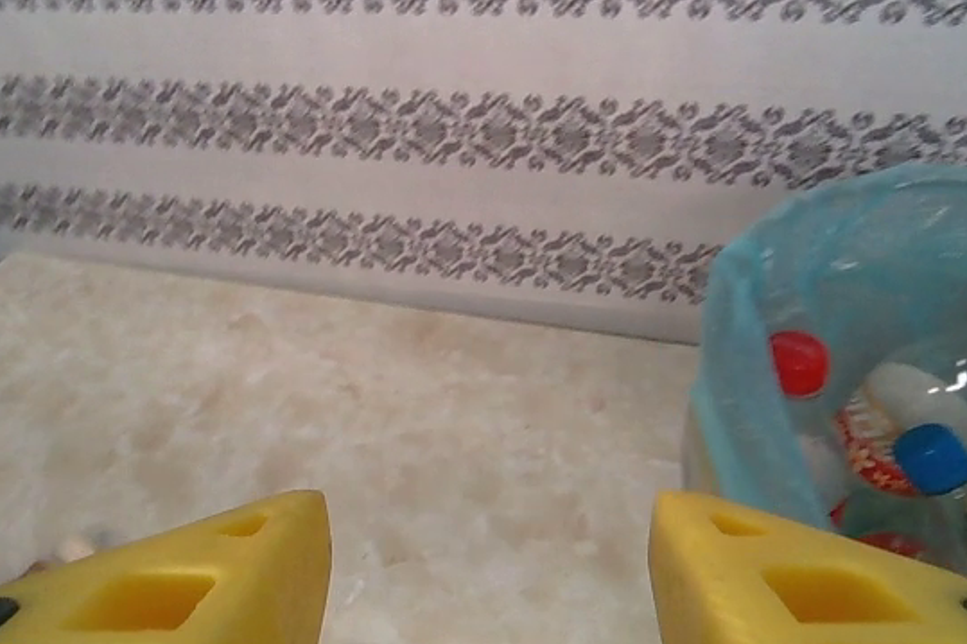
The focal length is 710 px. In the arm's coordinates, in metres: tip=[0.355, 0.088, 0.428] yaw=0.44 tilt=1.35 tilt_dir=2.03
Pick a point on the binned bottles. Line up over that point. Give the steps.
Binned bottles: at (933, 454)
Where the gripper would land: below the image
Gap right in the image ~ 0.196 m
Gap up in the image ~ 0.152 m
Image right, in the arm's axes = (cos(yaw), sin(yaw)) = (cos(0.44), sin(0.44)) = (0.905, 0.426)
Image up, in the arm's axes = (-sin(yaw), cos(yaw)) = (-0.426, 0.905)
Move = gap right * image right + gap up * image up = 0.196 * (0.905, 0.426) + 0.152 * (-0.426, 0.905) = (0.113, 0.221) m
Goal = tip + move = (0.355, 0.088) + (0.113, 0.221) = (0.468, 0.309) m
Distance to move = sqrt(0.113**2 + 0.221**2) = 0.248 m
Lined up to begin with (within 0.02 m)? 0.248 >= 0.02, so no
